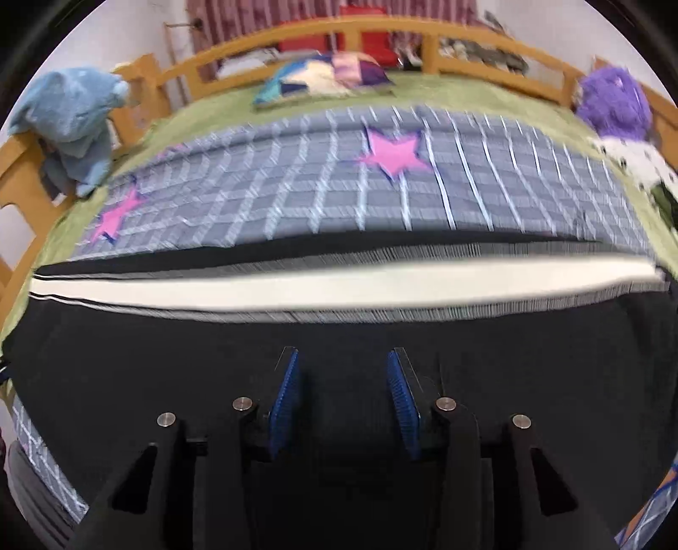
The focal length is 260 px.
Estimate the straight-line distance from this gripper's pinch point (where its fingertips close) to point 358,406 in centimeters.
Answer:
2.9

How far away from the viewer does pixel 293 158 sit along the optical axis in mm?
319

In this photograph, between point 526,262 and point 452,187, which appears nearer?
point 526,262

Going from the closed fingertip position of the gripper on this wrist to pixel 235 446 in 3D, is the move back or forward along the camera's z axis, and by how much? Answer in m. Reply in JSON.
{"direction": "back", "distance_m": 0.072}

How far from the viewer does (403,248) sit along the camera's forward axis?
0.172m

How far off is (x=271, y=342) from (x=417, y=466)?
112mm

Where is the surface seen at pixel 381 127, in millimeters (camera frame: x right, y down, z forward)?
(51, -223, 311)

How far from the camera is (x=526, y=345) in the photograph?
134mm

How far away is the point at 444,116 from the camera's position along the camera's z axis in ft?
1.252

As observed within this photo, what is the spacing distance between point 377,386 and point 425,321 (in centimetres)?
4.8

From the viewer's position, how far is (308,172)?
0.958 feet

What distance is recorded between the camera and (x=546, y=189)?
0.253m

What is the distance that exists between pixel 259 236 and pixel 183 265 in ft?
0.257

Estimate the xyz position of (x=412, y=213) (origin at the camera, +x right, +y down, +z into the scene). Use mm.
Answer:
(64, -71, 237)

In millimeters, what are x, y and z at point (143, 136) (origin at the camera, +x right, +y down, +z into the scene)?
(-835, -632, 701)

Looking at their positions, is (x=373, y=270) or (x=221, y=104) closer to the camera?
(x=373, y=270)

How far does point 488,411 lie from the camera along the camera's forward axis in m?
0.120

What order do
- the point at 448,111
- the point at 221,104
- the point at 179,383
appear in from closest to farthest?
the point at 179,383 → the point at 448,111 → the point at 221,104

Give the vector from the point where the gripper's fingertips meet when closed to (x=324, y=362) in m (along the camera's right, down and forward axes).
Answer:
(-0.012, 0.006, 0.018)

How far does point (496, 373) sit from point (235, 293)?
0.603ft

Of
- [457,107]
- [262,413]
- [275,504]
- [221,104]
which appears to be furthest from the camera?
[221,104]

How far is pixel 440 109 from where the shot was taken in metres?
0.410

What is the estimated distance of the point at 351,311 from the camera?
162mm

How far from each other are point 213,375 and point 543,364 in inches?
8.32

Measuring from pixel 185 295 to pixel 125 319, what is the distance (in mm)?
74

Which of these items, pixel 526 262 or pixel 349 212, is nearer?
pixel 526 262

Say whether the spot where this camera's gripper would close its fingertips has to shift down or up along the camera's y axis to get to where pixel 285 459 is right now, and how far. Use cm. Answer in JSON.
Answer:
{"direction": "down", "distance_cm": 5.6}
